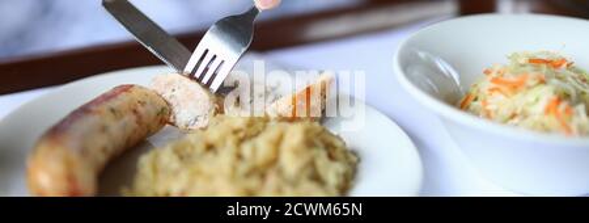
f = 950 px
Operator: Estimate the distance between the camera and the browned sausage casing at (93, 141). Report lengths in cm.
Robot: 51.0
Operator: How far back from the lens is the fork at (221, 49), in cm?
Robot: 60.9
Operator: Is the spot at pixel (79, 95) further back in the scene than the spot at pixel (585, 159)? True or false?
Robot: True.
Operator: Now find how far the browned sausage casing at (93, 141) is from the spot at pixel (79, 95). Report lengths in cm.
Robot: 10.5
